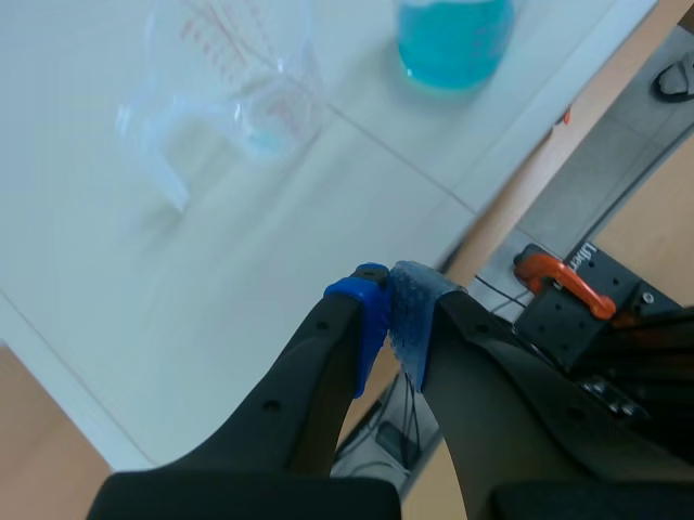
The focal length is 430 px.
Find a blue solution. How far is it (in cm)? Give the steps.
Location: (453, 42)
Endpoints: (399, 44), (506, 44)
Span in the image = 506 - 399 = 107 px
Real span ≈ 6.8 cm
Depth = focal length · real span / span in the image = 430 · 6.8 / 107 = 27.3 cm
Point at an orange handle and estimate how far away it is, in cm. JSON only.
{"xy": [540, 265], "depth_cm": 47.0}
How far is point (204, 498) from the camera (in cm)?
4.5
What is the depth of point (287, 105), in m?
0.299
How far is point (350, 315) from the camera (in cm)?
9.7
